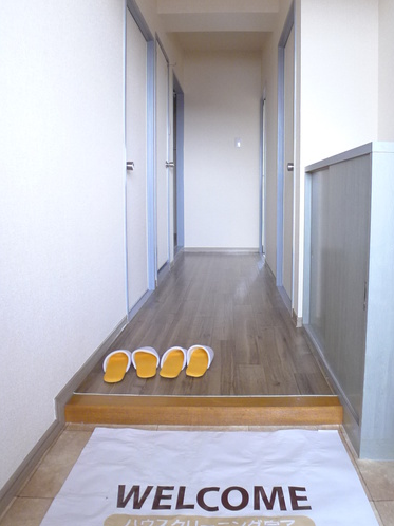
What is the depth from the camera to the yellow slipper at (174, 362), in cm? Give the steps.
Opposite edges: (173, 346), (172, 378)
Real size across the line of sight: about 12.8 cm
Size in the image = sqrt((173 - 172)^2 + (378 - 346)^2) = 32 px
Focal length: about 510 px
Distance = focal length * real size / size in the image = 510 * 12.8 / 32 = 204.0 cm
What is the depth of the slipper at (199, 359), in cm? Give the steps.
Opposite edges: (199, 344), (199, 377)
Real size across the line of sight: about 13.1 cm
Size in the image = 377 - 344 = 33 px
Distance = focal length * real size / size in the image = 510 * 13.1 / 33 = 202.5 cm
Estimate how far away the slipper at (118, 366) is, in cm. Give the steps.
Opposite edges: (116, 350), (116, 383)
Real size across the line of sight: about 13.0 cm
Size in the image = 383 - 350 = 33 px
Distance = focal length * real size / size in the image = 510 * 13.0 / 33 = 200.9 cm
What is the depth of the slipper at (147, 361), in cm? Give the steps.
Opposite edges: (145, 347), (145, 379)
Real size across the line of sight: about 12.8 cm
Size in the image = 379 - 347 = 32 px
Distance = focal length * real size / size in the image = 510 * 12.8 / 32 = 204.0 cm
